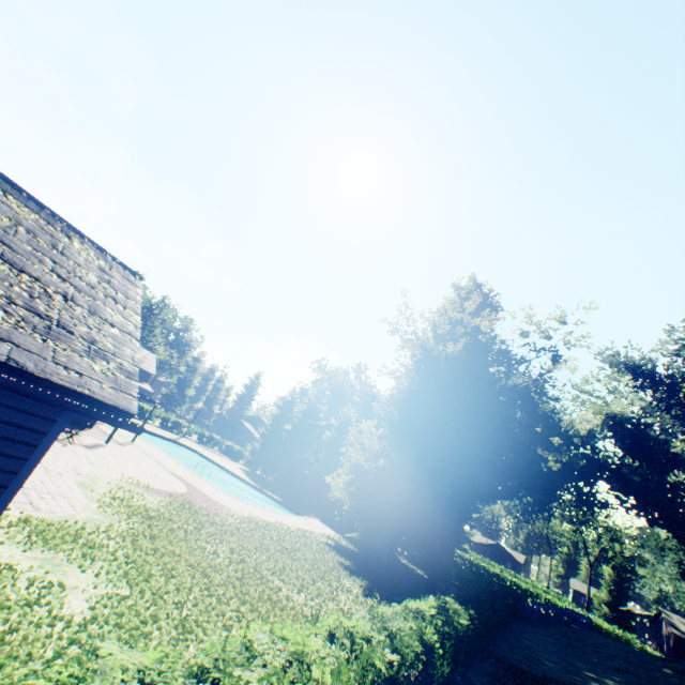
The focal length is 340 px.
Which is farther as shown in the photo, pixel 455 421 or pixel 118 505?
pixel 455 421

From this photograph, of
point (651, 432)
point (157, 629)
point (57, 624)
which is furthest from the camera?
point (651, 432)

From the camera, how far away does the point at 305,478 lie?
38.5m

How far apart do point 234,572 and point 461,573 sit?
93.9 feet

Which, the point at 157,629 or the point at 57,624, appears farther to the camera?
the point at 157,629

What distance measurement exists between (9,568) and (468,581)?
34.9 m

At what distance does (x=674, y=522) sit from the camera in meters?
30.4

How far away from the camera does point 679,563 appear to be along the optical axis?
39750 mm

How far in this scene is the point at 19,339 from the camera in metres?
3.98

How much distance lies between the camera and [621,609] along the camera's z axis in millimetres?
62594

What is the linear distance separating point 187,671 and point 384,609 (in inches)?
229

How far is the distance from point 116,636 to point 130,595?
1381 mm

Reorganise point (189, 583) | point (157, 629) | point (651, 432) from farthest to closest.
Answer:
point (651, 432), point (189, 583), point (157, 629)

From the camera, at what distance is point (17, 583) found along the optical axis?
5930 mm

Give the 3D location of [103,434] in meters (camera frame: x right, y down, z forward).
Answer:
(-15.90, 6.08, 22.77)

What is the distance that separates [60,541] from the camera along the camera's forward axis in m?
7.85

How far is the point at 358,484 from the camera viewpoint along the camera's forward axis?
2459 cm

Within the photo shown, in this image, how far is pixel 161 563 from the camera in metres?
9.10

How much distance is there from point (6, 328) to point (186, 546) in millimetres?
9669

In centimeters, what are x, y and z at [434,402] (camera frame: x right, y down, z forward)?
(665, 439, 2488)

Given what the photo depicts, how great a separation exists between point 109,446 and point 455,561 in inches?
1190

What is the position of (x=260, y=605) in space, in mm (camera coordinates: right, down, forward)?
(-2232, 7162, 9336)
